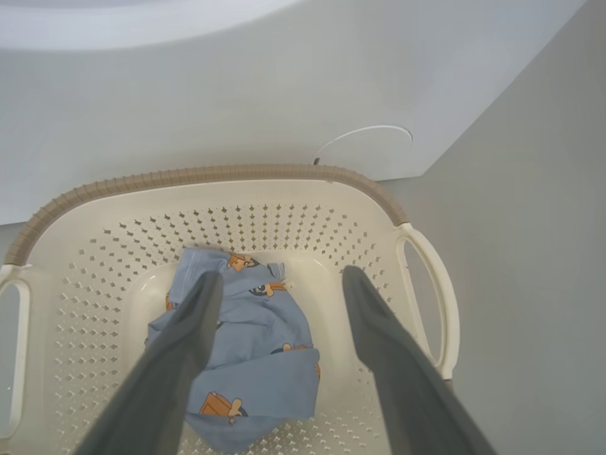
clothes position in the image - (259, 353)
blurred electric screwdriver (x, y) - Blurred electric screwdriver not visible
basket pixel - (203, 173)
